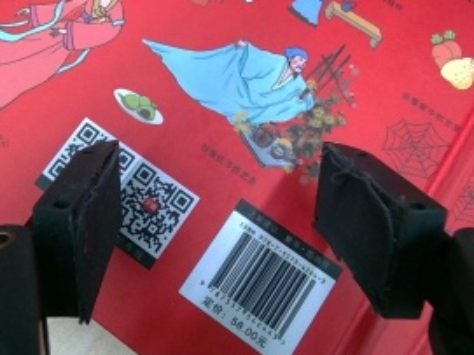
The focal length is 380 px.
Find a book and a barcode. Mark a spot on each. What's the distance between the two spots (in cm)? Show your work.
Book: at (223, 53), depth ≈ 11.7 cm
Barcode: at (261, 282), depth ≈ 10.3 cm
Gap in the image plane ≈ 6.7 cm
Depth gap = 11.7 − 10.3 = 1.4 cm
Distance = √(gap in the image plane² + depth gap²) = √(6.7² + 1.4²) = 6.8 cm
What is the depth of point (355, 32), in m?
0.119
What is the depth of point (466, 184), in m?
0.121
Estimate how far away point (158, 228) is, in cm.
10.6
